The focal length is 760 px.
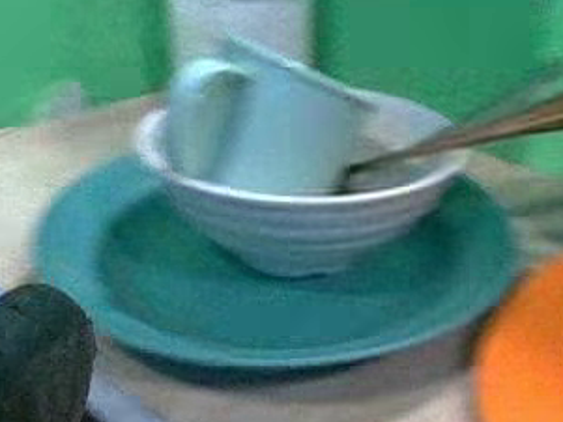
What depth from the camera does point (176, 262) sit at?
1.213ft

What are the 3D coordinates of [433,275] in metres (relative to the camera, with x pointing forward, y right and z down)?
(0.342, 0.068, 0.030)

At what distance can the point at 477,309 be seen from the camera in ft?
0.951

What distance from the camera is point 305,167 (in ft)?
1.079

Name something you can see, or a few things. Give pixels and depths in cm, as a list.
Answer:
- pale cup (253,124): 32.0 cm

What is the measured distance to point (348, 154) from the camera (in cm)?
34.1

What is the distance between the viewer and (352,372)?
0.299 meters

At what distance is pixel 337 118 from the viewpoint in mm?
326

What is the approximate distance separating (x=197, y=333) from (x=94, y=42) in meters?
0.308

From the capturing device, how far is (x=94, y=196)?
1.275 feet

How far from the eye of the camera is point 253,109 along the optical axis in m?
0.318

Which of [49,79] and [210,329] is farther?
[49,79]

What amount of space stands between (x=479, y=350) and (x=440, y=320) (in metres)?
0.037

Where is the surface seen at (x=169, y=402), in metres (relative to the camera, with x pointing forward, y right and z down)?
(0.285, -0.043, 0.073)

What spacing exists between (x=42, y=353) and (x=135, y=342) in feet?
0.649

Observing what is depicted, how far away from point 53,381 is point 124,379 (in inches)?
8.62

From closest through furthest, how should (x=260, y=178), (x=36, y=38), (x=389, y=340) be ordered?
(x=389, y=340) < (x=260, y=178) < (x=36, y=38)

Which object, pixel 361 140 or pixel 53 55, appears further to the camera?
pixel 53 55
